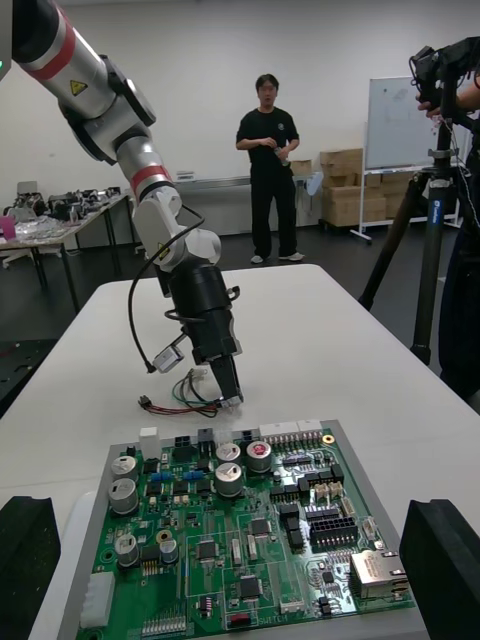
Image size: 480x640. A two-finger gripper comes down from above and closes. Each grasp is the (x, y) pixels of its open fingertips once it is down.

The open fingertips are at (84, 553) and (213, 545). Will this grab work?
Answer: Yes

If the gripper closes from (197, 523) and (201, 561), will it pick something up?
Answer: No

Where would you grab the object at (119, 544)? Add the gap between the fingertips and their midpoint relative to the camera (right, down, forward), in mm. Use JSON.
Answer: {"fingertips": [[144, 534], [144, 574]], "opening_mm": 26, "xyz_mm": [-53, 137, 229]}

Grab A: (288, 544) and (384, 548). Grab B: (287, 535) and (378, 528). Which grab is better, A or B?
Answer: B

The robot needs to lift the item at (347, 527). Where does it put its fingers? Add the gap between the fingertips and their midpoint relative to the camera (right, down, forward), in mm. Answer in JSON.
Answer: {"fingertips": [[327, 513], [337, 553]], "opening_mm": 27, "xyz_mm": [59, 127, 234]}

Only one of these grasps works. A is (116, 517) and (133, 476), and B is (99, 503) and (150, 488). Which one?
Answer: B

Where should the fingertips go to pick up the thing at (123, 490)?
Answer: [[102, 511], [147, 493]]

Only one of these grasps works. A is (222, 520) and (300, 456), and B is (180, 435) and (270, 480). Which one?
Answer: B

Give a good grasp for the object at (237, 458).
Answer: [[190, 430], [273, 483]]

